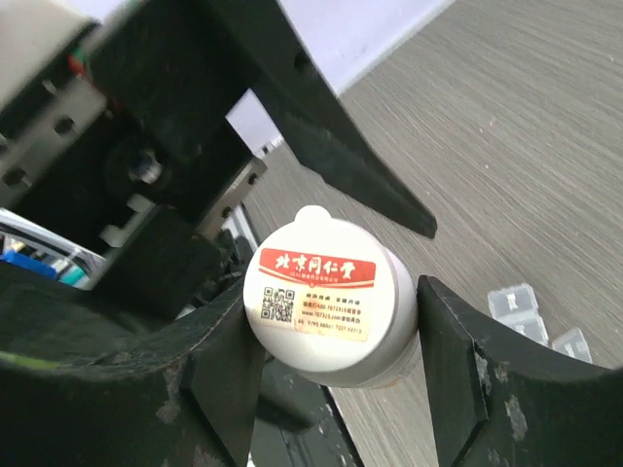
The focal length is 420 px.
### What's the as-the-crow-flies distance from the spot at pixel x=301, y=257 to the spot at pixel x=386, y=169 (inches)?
Roughly 2.6 in

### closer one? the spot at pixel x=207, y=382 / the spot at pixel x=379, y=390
The spot at pixel x=207, y=382

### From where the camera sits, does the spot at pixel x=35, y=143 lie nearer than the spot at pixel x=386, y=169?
Yep

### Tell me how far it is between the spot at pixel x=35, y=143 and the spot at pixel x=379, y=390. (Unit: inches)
Roughly 14.5 in

